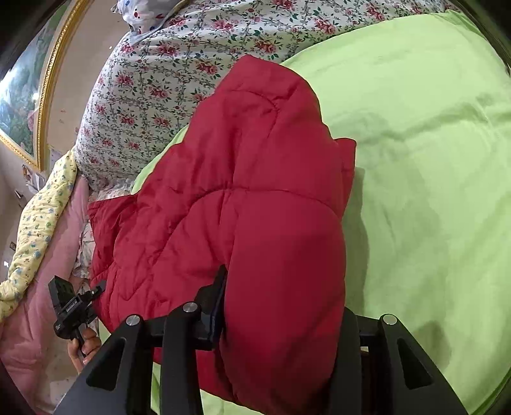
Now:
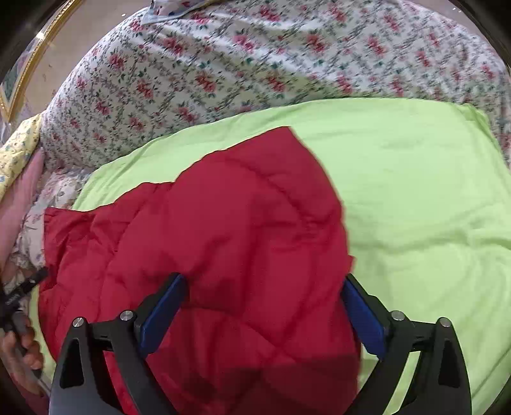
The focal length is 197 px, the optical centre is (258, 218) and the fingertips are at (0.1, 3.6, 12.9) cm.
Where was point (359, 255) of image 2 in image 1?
[370, 149]
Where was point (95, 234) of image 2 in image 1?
[142, 202]
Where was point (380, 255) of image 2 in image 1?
[391, 143]
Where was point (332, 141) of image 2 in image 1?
[327, 73]
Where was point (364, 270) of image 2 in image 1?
[378, 159]
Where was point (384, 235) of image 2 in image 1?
[390, 126]
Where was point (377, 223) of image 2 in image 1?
[383, 120]
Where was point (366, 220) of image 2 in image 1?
[371, 120]
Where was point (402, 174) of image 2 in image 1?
[398, 77]
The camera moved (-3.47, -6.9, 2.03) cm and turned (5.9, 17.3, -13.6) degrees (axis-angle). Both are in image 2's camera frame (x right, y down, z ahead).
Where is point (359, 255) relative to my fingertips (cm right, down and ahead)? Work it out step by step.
Match in image 1: (370, 149)
Lens distortion: too large to triangulate
Depth ≈ 18.7 cm
Right of the camera ≈ 10.6 cm
Down from the camera ≈ 4.0 cm
From the fingertips = (right, down, depth) − fingertips = (10.6, 4.0, 18.7) − (0.1, 3.6, 12.9) = (10.5, 0.4, 5.8) cm
Between the fingers? no
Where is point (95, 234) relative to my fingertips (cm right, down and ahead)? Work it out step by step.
Match in image 1: (142, 202)
Lens distortion: too large to triangulate
Depth ≈ 17.8 cm
Right of the camera ≈ -19.8 cm
Down from the camera ≈ 2.0 cm
From the fingertips = (right, down, depth) − fingertips = (-19.8, 2.0, 17.8) − (0.1, 3.6, 12.9) = (-19.9, -1.6, 4.9) cm
Between the fingers? no
